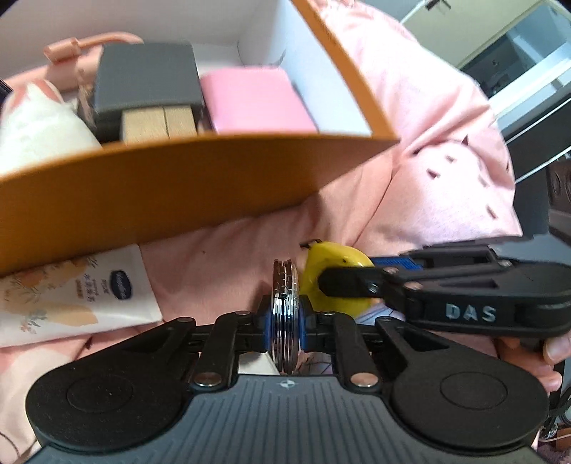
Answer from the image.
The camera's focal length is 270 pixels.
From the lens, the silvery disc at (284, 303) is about 125 mm away.
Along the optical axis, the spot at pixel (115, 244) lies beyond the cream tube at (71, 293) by 27 mm.
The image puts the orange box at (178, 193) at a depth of 107 mm.
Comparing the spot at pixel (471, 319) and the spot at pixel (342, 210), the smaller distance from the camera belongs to the spot at pixel (471, 319).
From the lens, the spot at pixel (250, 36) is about 225 mm away.
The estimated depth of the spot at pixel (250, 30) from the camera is 223 mm.
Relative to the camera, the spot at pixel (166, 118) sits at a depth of 131 mm.
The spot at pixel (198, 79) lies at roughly 150 mm from the camera.
